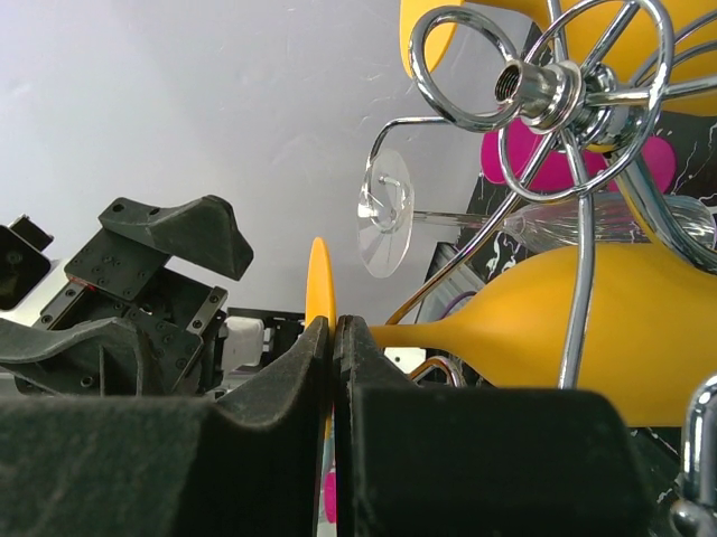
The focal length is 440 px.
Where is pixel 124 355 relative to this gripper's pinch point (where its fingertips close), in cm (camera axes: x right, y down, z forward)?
(-9.8, 2.1, 4.9)

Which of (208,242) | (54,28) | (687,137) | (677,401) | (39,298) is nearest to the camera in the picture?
(677,401)

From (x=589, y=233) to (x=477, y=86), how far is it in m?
0.659

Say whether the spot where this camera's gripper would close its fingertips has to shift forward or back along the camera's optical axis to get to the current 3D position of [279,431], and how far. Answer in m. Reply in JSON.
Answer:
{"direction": "back", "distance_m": 0.098}

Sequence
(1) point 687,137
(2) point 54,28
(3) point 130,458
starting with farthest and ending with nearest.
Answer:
(2) point 54,28, (1) point 687,137, (3) point 130,458

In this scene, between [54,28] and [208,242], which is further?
[54,28]

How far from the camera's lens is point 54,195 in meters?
0.630

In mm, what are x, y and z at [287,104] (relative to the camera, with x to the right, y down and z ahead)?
(-106, -247, 646)

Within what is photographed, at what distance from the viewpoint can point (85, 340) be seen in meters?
0.195

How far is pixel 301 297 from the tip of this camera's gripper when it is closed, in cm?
66.3

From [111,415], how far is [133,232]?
10.63 inches

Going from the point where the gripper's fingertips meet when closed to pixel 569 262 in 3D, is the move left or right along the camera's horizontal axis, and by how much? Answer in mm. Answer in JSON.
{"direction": "right", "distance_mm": 89}

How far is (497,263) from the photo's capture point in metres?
0.661

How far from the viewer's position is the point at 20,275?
0.269 m

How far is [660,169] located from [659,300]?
347 millimetres

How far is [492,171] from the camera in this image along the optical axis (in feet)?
1.361

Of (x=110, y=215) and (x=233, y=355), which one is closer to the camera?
(x=110, y=215)

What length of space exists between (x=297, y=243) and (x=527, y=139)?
1.474 feet

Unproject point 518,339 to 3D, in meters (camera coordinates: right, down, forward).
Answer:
(0.058, 0.024, 0.161)

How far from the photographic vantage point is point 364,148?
2.307ft

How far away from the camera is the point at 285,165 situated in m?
0.686

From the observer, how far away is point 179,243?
258 mm

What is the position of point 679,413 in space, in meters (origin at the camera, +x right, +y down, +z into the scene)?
(0.117, 0.051, 0.159)

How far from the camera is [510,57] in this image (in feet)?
0.372

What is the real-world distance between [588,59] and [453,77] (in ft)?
2.049

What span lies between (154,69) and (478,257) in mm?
544

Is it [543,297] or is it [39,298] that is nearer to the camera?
[543,297]
